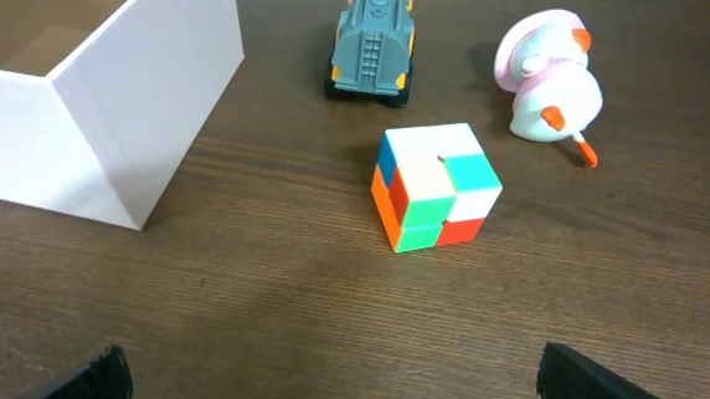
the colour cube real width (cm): 7
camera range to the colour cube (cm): 20
